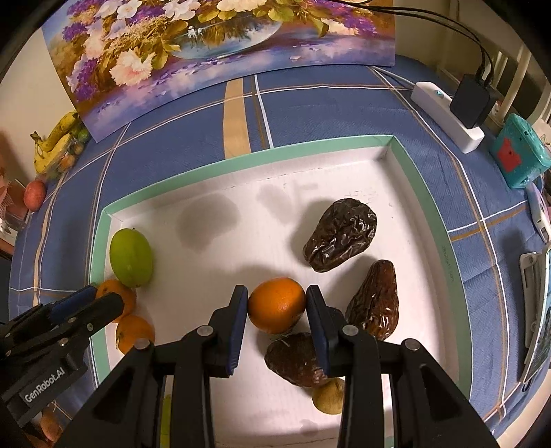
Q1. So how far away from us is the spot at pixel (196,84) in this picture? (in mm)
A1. 255 millimeters

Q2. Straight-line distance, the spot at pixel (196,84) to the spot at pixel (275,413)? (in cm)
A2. 41.4 centimeters

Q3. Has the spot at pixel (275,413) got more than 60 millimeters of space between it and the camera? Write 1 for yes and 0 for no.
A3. 1

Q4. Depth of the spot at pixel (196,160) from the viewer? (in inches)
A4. 7.7 inches

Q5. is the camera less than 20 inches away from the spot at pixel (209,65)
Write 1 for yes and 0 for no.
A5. 1

